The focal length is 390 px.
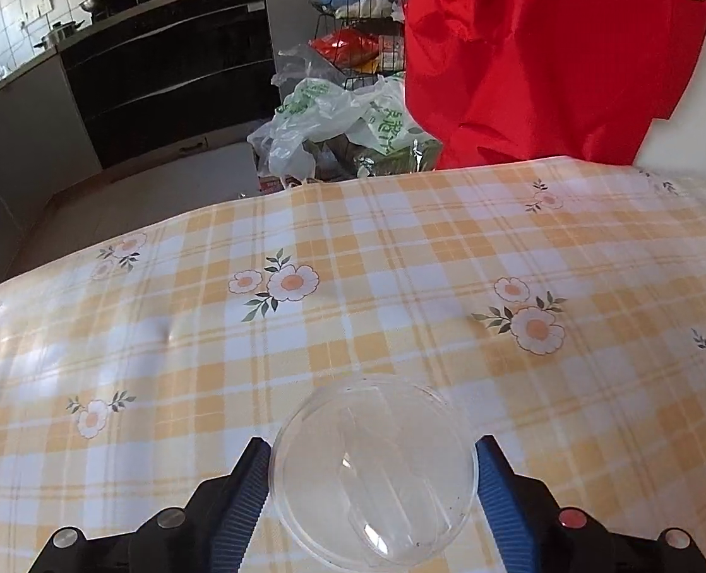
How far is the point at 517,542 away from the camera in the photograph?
67 mm

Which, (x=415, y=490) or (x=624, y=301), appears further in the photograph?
(x=624, y=301)

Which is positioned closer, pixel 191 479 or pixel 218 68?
pixel 191 479

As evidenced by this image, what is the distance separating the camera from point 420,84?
589 millimetres

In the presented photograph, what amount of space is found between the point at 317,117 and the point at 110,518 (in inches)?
37.26

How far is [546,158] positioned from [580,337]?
25.3cm

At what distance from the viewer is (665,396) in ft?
0.630

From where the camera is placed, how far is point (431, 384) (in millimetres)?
218

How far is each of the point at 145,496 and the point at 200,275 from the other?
0.179m

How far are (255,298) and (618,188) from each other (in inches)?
15.87

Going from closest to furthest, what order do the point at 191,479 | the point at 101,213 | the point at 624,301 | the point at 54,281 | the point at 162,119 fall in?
1. the point at 191,479
2. the point at 624,301
3. the point at 54,281
4. the point at 101,213
5. the point at 162,119

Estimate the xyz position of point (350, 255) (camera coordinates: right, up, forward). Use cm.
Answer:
(-0.2, 2.4, 30.2)

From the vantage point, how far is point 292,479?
11.4 cm

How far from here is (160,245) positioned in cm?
34.1

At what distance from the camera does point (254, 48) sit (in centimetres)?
138.6

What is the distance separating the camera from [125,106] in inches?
54.48

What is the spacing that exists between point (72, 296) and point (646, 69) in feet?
2.053

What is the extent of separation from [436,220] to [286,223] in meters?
0.131

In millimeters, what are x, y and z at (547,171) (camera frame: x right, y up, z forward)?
(212, 135, 382)

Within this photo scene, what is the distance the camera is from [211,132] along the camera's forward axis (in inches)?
63.47

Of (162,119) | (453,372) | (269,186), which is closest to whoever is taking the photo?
(453,372)

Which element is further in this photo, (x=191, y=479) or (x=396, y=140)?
(x=396, y=140)

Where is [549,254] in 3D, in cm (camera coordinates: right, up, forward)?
(16.2, 3.1, 29.3)
